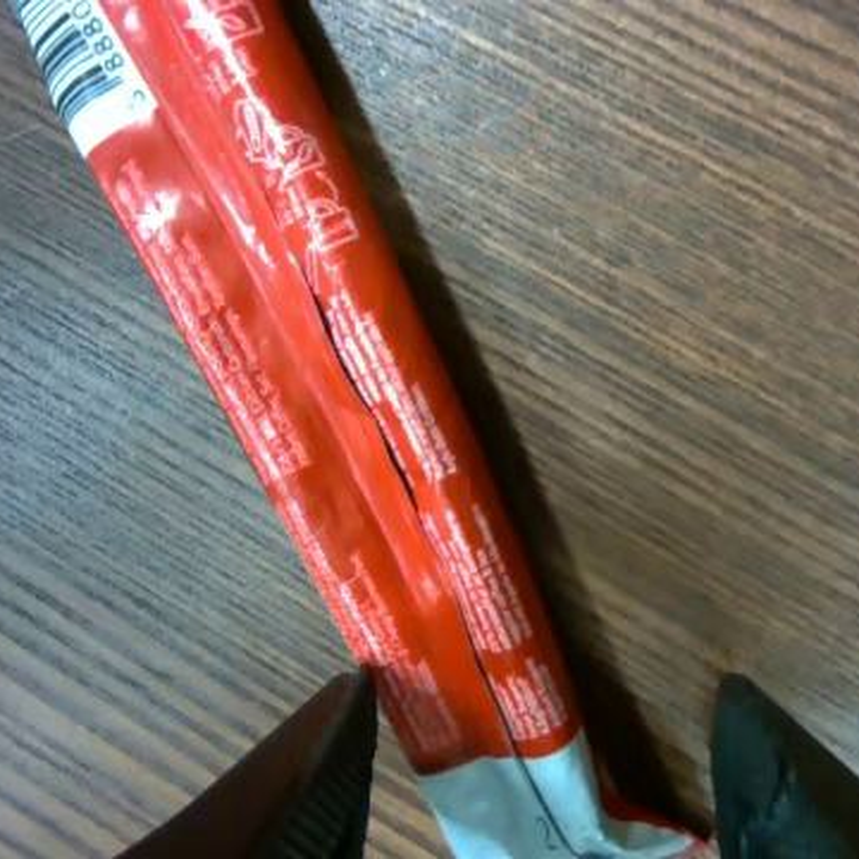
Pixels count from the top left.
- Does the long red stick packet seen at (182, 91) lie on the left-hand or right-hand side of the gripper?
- Left
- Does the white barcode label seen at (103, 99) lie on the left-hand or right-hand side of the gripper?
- Left
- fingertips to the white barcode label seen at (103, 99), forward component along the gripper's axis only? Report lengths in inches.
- 0.8 in
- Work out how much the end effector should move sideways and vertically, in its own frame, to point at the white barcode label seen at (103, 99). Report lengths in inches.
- 1.9 in left, then 2.7 in up
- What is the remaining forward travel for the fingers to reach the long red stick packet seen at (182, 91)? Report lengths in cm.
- 1.9 cm
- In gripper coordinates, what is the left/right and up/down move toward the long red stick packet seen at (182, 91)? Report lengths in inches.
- 1.5 in left, then 2.7 in up
